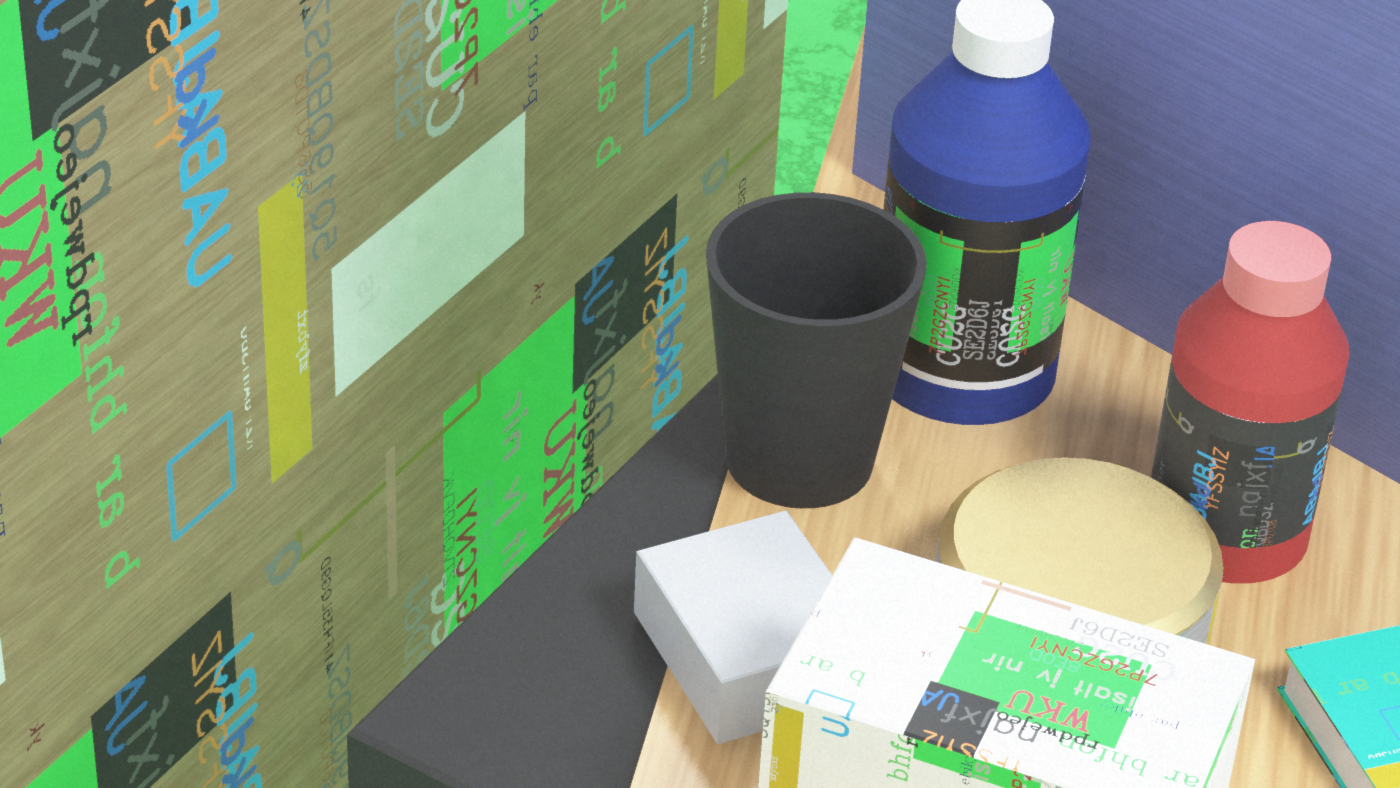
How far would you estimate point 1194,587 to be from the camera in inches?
38.65

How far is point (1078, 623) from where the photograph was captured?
90.7 centimetres

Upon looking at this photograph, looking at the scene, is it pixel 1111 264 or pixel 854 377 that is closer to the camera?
pixel 854 377

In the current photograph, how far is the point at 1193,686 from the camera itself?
0.890m

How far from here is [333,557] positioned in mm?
1621

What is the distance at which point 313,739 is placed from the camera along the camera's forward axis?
167.5 centimetres

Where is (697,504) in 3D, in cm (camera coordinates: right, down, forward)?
(-0.1, 3.5, 105.7)

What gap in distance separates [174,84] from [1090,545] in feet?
1.689

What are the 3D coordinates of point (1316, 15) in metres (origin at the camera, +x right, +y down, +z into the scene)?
(0.187, -0.115, 1.013)

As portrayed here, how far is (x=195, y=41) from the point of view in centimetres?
135.3

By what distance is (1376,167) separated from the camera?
1.023 metres

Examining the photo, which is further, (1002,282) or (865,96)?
(865,96)

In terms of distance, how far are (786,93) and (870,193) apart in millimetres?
1363

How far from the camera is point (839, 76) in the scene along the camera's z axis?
2.561 m

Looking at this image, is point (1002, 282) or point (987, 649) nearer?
point (987, 649)

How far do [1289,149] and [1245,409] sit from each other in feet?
0.325

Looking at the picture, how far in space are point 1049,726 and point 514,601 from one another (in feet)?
0.678
